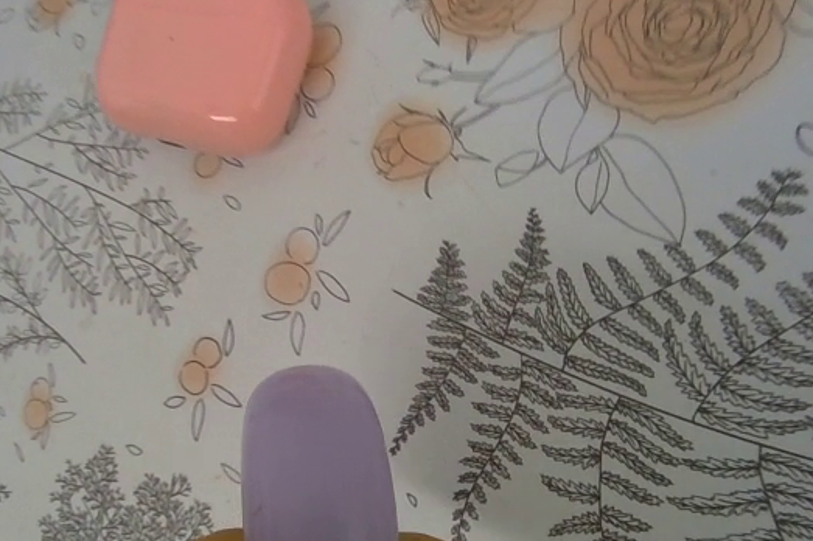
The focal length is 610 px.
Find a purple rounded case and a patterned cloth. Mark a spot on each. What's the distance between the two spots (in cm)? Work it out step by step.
Purple rounded case: at (319, 502), depth ≈ 7.3 cm
Patterned cloth: at (633, 440), depth ≈ 12.0 cm
Offset in the image plane ≈ 6.2 cm
Depth offset = 12.0 - 7.3 = 4.7 cm
Distance = √(offset in the image plane² + depth offset²) = √(6.2² + 4.7²) = 7.8 cm
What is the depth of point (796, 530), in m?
0.108
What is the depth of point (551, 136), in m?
0.130
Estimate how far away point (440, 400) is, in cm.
13.7
